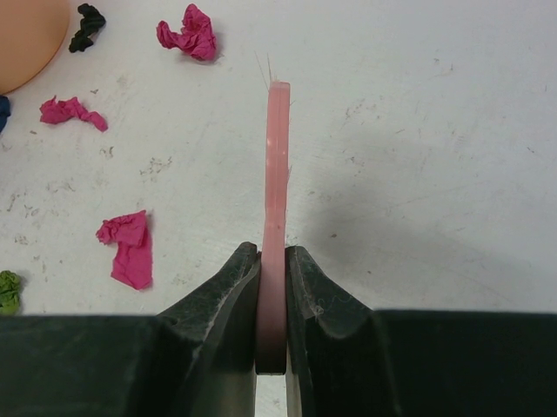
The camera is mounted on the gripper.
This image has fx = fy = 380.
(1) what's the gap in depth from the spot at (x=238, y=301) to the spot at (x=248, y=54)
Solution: 33.3cm
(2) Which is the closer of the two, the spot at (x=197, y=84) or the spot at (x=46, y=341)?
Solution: the spot at (x=46, y=341)
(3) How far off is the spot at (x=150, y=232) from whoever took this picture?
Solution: 37.4cm
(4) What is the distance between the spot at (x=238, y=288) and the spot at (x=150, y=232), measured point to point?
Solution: 30.2cm
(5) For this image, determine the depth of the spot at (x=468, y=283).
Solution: 28.8cm
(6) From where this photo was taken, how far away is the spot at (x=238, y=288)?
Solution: 9.5cm
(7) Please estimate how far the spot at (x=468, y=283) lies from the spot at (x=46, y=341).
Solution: 30.9cm
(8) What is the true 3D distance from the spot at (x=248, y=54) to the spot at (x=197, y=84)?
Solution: 6.6cm
